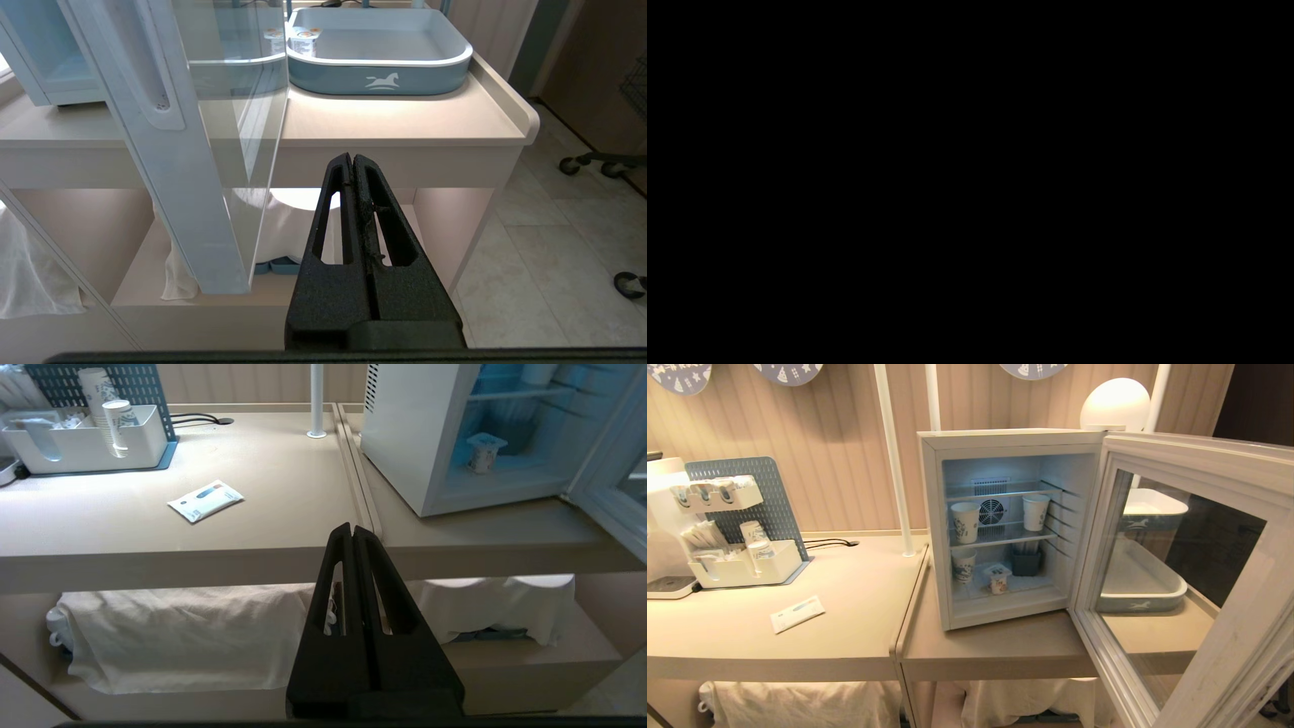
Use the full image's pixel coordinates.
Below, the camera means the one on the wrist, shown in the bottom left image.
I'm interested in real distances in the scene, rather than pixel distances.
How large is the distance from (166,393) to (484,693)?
1.407 metres

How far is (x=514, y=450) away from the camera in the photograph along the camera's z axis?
2.436 feet

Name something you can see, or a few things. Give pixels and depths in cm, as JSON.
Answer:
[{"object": "fridge", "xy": [399, 440], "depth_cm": 65.2}]

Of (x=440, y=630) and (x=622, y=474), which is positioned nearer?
(x=622, y=474)

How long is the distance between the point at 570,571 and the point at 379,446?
0.480 meters

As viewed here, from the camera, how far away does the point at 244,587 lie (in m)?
0.904

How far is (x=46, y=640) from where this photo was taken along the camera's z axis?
876 mm

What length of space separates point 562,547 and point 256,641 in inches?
28.88

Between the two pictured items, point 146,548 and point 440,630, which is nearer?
point 146,548

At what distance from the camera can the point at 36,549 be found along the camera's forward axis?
56.4 cm

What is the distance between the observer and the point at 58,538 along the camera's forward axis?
0.588 metres

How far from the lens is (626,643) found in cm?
97.7

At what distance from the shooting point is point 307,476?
2.522ft

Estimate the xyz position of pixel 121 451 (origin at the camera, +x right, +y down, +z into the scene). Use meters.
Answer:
(-0.456, -0.226, 0.745)

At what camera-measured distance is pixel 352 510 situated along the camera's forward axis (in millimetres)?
667

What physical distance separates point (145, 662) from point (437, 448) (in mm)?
914

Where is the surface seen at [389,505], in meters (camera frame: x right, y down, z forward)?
(0.136, -0.094, 0.685)

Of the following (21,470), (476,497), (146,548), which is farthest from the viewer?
(21,470)
